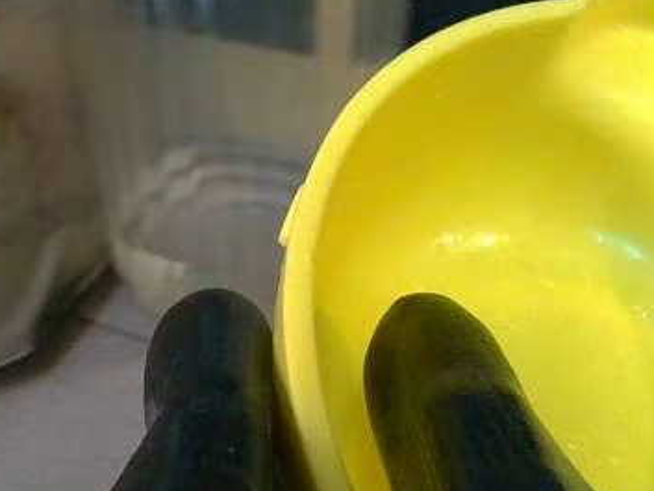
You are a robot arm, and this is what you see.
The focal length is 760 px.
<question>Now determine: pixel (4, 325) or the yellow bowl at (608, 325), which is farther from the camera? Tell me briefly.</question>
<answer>The more distant is pixel (4, 325).</answer>
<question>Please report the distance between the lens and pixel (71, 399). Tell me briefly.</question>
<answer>It's 8.4 inches away.</answer>
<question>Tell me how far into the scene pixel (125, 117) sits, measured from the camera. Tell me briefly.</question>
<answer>I'd estimate 7.8 inches.</answer>
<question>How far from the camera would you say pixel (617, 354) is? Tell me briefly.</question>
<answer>Approximately 5.6 inches.</answer>
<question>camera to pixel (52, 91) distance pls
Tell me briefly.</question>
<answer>It's 7.1 inches away.</answer>
